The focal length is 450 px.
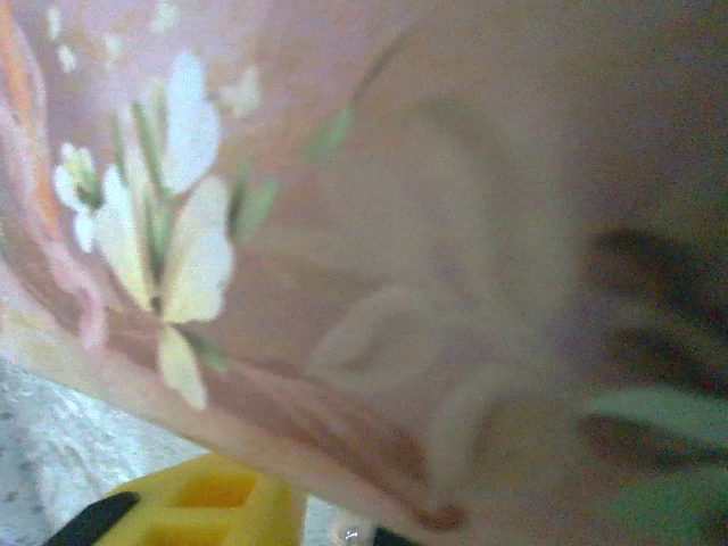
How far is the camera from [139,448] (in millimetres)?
276

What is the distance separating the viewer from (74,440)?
0.352 m

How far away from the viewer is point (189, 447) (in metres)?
0.234

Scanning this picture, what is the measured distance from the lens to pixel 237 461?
74 millimetres

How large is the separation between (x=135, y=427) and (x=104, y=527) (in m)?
0.250

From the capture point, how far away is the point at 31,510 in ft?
1.612

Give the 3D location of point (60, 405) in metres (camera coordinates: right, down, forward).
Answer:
(-0.244, 0.106, 0.352)

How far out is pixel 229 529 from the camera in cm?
5.6

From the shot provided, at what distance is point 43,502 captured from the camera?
466 millimetres

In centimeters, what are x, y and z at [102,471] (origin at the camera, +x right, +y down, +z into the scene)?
(-19.6, 14.8, 32.8)

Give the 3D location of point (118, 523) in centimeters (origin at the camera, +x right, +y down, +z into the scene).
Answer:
(-3.2, 3.3, 5.7)

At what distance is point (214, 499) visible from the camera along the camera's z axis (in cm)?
7.2

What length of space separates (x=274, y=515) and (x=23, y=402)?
479 mm

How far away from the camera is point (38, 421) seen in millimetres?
405
